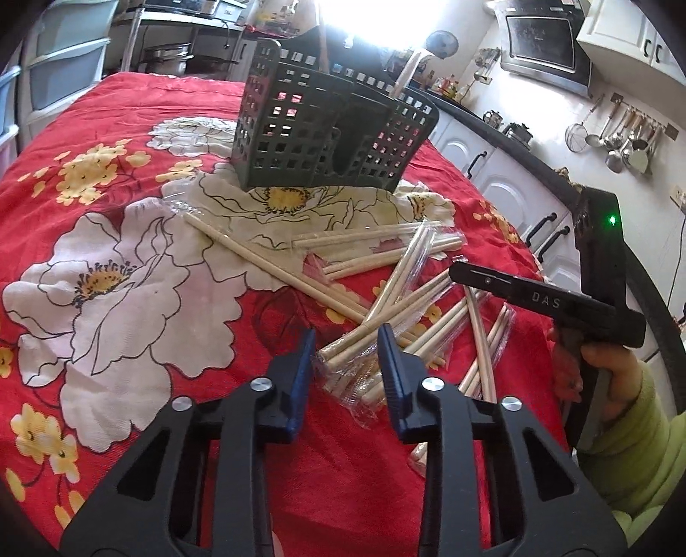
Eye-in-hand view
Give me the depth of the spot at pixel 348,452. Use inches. 3.8 in
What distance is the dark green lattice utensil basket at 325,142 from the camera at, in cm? 19.7 cm
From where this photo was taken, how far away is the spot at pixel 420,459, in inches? 4.0 in
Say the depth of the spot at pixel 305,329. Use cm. 13.2 cm
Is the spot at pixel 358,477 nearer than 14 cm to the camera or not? yes
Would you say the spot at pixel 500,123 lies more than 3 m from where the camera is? no
